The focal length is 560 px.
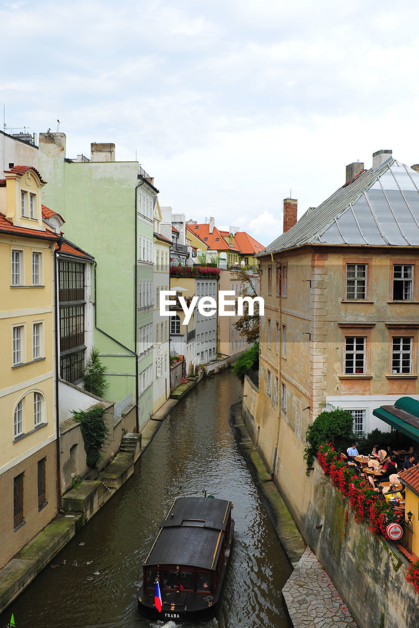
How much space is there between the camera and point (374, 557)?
49.5 feet

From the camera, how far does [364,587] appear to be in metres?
15.6

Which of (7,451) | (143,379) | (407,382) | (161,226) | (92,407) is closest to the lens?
(7,451)

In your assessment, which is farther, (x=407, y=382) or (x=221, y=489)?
(x=221, y=489)

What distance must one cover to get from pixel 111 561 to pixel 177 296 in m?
34.7

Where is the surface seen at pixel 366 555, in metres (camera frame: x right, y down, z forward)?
(4.36, 6.72, 15.68)

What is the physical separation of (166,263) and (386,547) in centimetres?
3500

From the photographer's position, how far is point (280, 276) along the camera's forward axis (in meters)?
28.6

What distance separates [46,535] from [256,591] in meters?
7.99

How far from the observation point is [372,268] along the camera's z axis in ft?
71.1

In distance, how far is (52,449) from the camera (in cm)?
2238

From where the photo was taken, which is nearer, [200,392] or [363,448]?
[363,448]

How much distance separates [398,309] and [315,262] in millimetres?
3765

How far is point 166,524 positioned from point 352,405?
8.33m

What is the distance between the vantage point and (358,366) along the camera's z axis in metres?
21.9

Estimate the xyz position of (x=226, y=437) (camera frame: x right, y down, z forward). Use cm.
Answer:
(116, 830, 3746)

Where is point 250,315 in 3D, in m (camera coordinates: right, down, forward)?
(3.70, 0.14, 50.21)

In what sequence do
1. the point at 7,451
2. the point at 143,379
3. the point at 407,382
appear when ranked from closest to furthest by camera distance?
the point at 7,451, the point at 407,382, the point at 143,379

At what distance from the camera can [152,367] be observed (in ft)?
132

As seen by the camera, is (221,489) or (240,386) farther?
(240,386)

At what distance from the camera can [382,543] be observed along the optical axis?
14664 millimetres

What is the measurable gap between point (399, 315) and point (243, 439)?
57.9ft

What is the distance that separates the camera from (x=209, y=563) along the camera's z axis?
58.2ft
